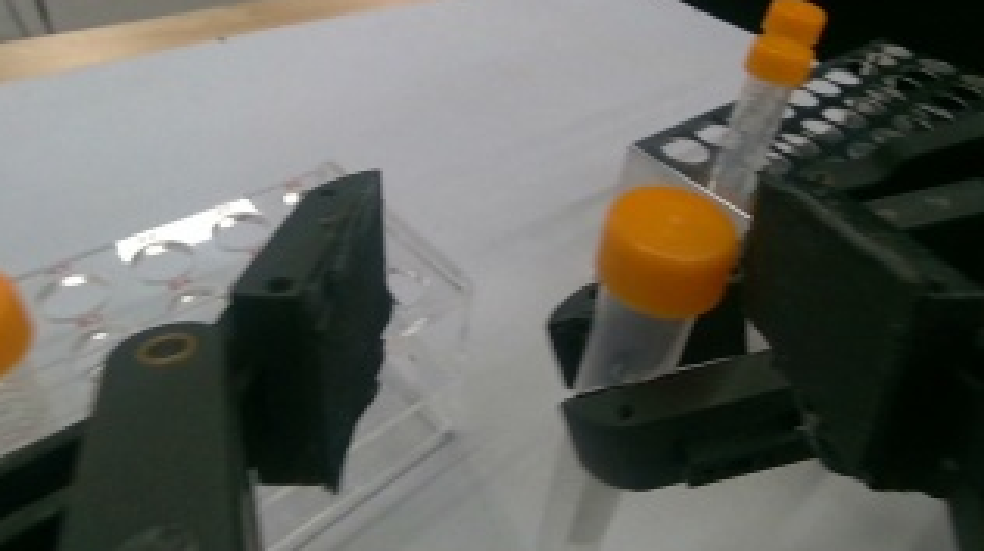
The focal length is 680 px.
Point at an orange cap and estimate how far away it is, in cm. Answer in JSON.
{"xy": [671, 235], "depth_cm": 11.3}
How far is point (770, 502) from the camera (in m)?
0.235
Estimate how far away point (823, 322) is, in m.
0.083
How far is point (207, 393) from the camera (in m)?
0.065
